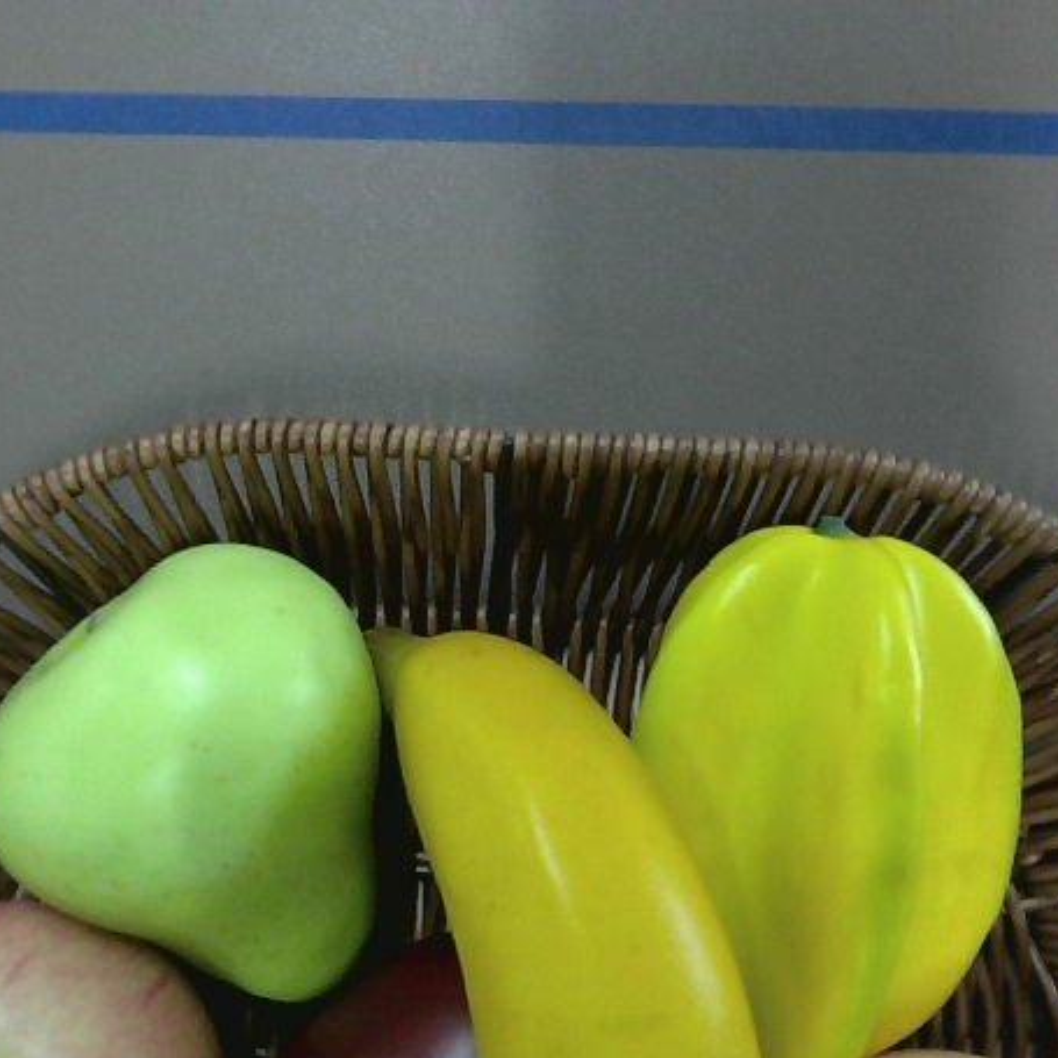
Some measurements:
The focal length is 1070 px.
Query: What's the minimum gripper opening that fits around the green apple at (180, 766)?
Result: 65 millimeters.
